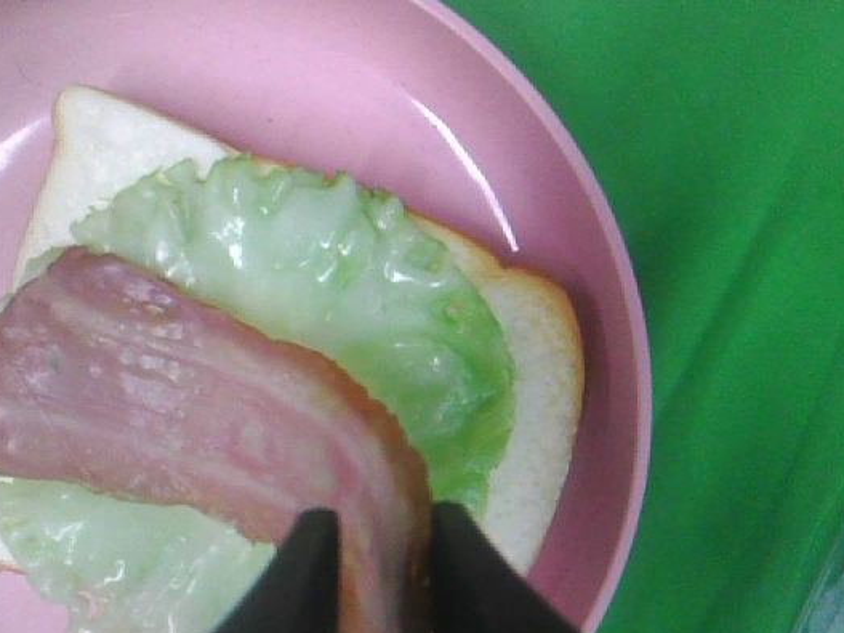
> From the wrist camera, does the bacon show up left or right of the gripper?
left
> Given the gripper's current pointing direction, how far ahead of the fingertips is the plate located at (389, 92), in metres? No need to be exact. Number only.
0.09
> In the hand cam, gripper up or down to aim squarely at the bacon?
up
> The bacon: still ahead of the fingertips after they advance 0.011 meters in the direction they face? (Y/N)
Y
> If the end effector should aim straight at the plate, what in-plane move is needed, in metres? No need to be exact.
0.01 right, 0.06 up
